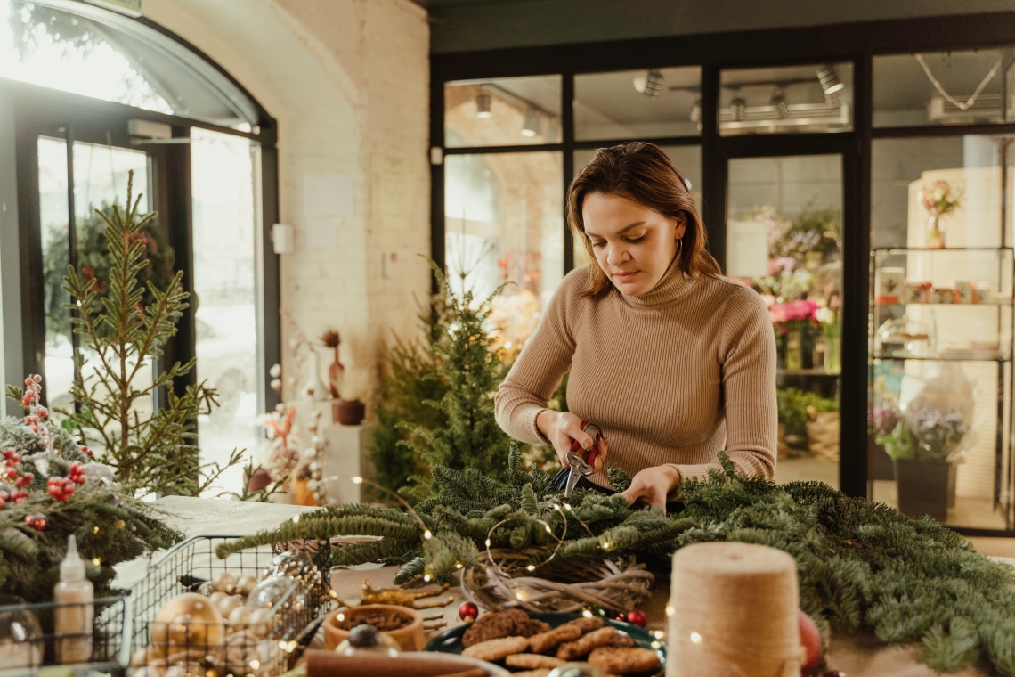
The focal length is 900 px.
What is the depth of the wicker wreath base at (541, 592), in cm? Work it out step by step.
Opposite edges: (460, 579), (651, 585)
Physical span ≈ 26.0 cm
Apparent span = √((651 - 460)² + (585 - 579)²) = 191 px
Distance = focal length · physical span / apparent span = 900 · 26.0 / 191 = 122.5 cm
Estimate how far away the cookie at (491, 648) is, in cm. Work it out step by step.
Opposite edges: (462, 655), (528, 640)
Physical span ≈ 8.0 cm
Apparent span = √((528 - 462)² + (655 - 640)²) = 68 px
Distance = focal length · physical span / apparent span = 900 · 8.0 / 68 = 105.9 cm
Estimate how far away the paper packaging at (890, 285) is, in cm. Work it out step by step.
Opposite edges: (890, 266), (890, 305)
Physical span ≈ 21.6 cm
Apparent span = 305 - 266 = 39 px
Distance = focal length · physical span / apparent span = 900 · 21.6 / 39 = 498.5 cm
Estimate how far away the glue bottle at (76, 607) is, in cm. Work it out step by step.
Opposite edges: (73, 534), (73, 663)
Physical span ≈ 15.3 cm
Apparent span = 663 - 534 = 129 px
Distance = focal length · physical span / apparent span = 900 · 15.3 / 129 = 106.7 cm
